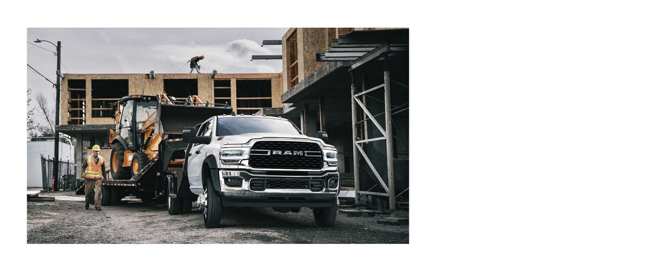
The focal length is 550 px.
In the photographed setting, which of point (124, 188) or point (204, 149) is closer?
point (204, 149)

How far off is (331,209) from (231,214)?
2.15 meters

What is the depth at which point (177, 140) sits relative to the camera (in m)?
12.8

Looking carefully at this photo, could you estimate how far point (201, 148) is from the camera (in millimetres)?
9711

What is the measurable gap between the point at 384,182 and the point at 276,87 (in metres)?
10.4

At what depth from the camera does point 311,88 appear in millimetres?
15203

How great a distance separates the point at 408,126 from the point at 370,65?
4.07m

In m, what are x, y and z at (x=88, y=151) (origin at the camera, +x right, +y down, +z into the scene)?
(-5.84, 0.38, 13.59)

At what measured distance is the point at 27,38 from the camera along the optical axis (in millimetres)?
8836

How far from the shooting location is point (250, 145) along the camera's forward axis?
8352 mm

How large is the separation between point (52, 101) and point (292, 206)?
615 centimetres

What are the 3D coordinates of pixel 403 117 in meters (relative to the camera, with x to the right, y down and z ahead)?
(2.15, -0.52, 15.28)

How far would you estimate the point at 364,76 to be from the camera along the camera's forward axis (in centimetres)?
1245

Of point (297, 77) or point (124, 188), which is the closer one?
point (124, 188)

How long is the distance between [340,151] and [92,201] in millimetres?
9245

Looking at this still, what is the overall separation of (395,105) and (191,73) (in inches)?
228

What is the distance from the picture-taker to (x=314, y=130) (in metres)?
18.6

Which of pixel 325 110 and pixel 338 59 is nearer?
pixel 338 59

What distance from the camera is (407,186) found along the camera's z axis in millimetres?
11188

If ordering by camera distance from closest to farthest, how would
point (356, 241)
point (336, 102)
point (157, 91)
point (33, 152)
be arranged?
point (356, 241)
point (33, 152)
point (157, 91)
point (336, 102)

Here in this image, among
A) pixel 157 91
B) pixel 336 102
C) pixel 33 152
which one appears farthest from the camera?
pixel 336 102

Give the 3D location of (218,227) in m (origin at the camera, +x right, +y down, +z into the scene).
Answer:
(-1.76, 1.50, 9.09)

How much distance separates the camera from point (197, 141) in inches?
369
